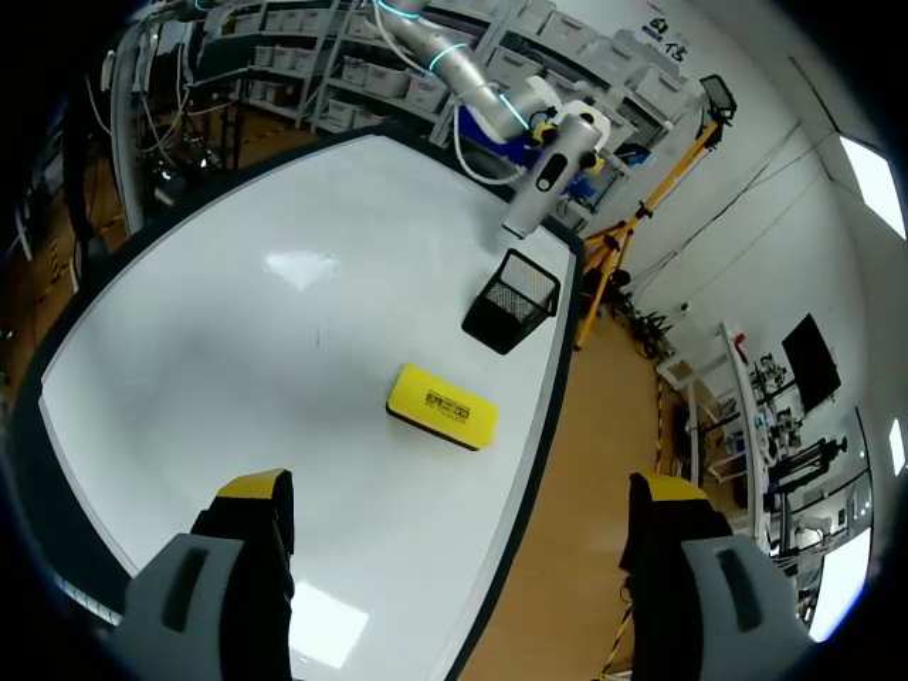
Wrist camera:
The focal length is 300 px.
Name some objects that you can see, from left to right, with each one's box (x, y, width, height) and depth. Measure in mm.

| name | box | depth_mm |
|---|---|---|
| white storage bin | [325, 99, 31, 29] | 1689 |
| white storage bin | [352, 106, 35, 22] | 1676 |
| yellow whiteboard eraser | [386, 365, 112, 86] | 279 |
| black mesh pen holder | [461, 250, 99, 105] | 307 |

